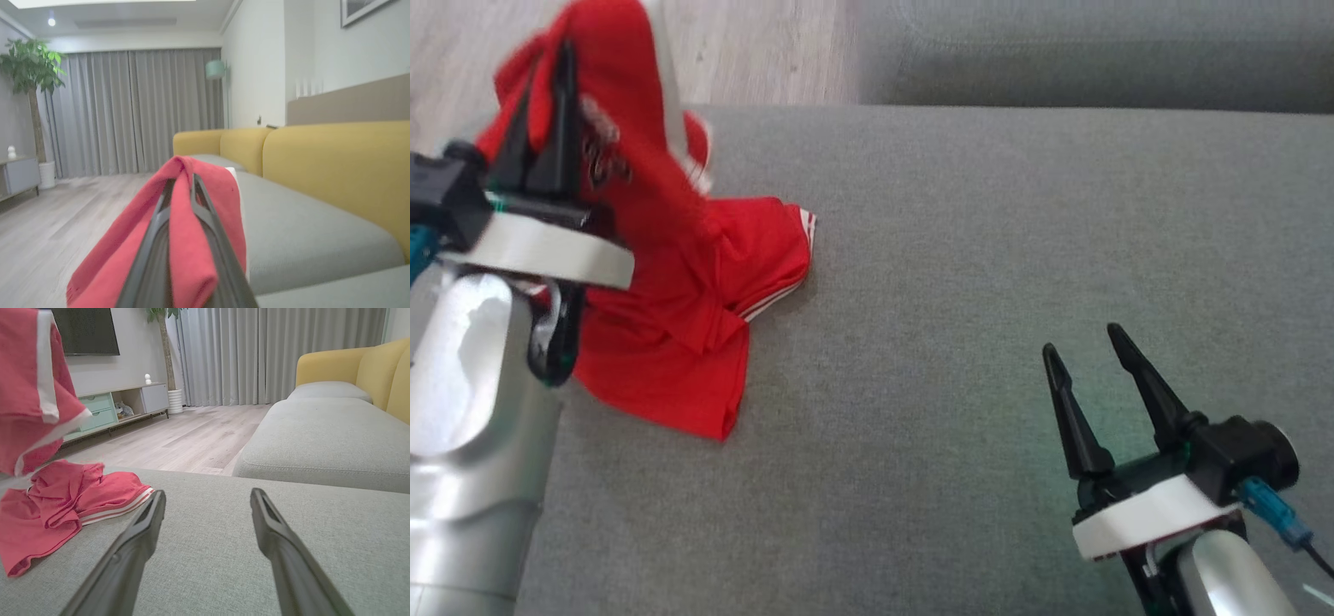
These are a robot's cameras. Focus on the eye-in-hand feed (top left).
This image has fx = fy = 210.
Prompt: Straight-line distance, the yellow backrest at column 358, row 171 to point column 275, row 40?
Response: The distance of the yellow backrest at column 358, row 171 from point column 275, row 40 is about 5.1 ft.

Prompt: How far into the scene is the yellow backrest at column 358, row 171, counting from the camera?
Response: The depth of the yellow backrest at column 358, row 171 is 2.8 ft.

Prompt: Now find how far point column 14, row 76 is from point column 338, row 120.
Response: A string stretched from point column 338, row 120 to point column 14, row 76 would measure 11.1 ft.

Prompt: Work out whether point column 338, row 120 or point column 14, row 76 is the more distant one.
Response: Between point column 338, row 120 and point column 14, row 76, the object deeper in the scene is point column 14, row 76.

Prompt: Can you tell how far point column 353, row 96 is from the camera?
Response: Relative to the camera, point column 353, row 96 sits at a depth of 4.1 ft.

Prompt: Checking: how far is point column 36, row 180 from my camera right now?
Response: Point column 36, row 180 appears at a camera distance of 7.3 ft.

